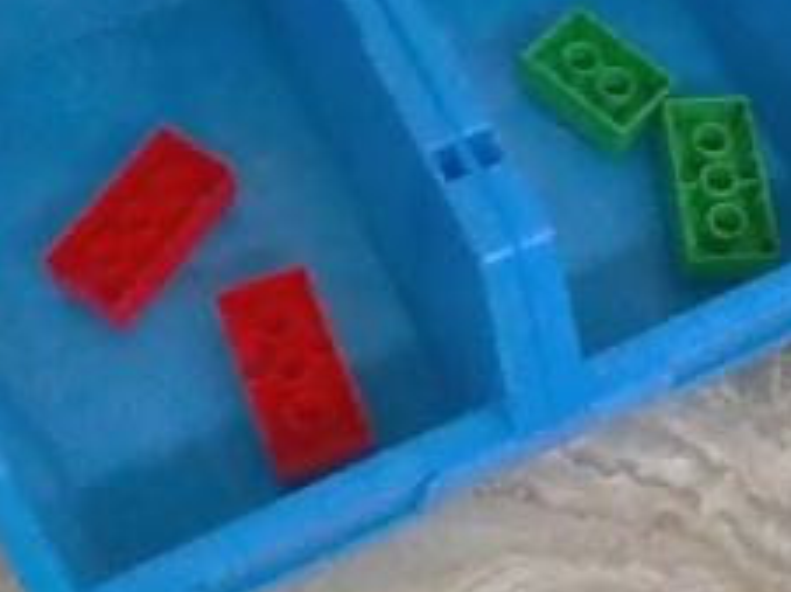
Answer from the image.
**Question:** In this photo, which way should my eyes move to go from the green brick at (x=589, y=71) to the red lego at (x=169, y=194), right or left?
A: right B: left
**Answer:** B

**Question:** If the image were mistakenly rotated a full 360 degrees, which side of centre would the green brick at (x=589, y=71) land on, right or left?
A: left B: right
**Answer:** B

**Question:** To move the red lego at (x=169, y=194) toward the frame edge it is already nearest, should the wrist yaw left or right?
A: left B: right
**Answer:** B

